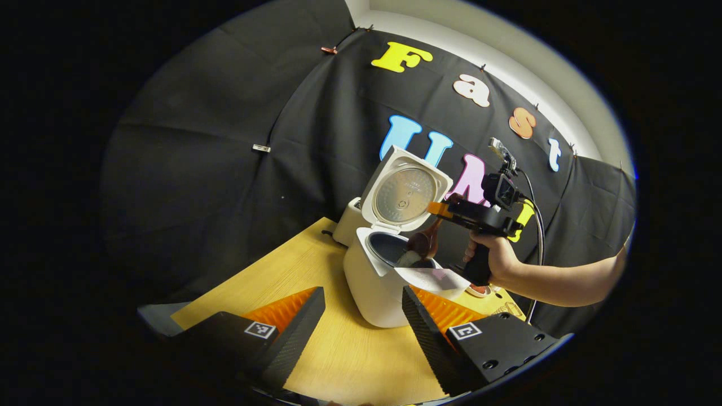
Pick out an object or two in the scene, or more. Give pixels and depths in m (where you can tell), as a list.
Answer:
- wooden spoon (423, 243)
- rice cooker (389, 270)
- table (271, 276): 0.362 m

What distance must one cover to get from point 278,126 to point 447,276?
92.4cm

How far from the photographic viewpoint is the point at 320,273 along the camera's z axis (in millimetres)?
454

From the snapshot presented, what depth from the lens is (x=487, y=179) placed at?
0.251 metres

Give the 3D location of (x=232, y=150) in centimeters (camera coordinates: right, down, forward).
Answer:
(-53.2, -26.0, 56.6)

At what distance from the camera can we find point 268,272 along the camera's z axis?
37.3 centimetres

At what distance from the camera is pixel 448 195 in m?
0.819

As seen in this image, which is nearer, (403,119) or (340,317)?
(340,317)

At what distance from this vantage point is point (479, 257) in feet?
0.777

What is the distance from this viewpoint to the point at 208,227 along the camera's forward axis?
0.587 metres

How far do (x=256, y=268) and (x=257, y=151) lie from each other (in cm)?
61.7

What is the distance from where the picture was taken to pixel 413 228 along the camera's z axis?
550 mm

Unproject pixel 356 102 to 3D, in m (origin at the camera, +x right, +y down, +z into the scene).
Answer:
(-0.027, -0.567, 0.735)

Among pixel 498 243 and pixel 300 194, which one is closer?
pixel 498 243

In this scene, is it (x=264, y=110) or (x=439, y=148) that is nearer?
(x=264, y=110)

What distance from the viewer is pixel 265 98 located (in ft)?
1.812

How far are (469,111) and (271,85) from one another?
0.963m

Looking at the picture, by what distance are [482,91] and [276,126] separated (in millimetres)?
1143
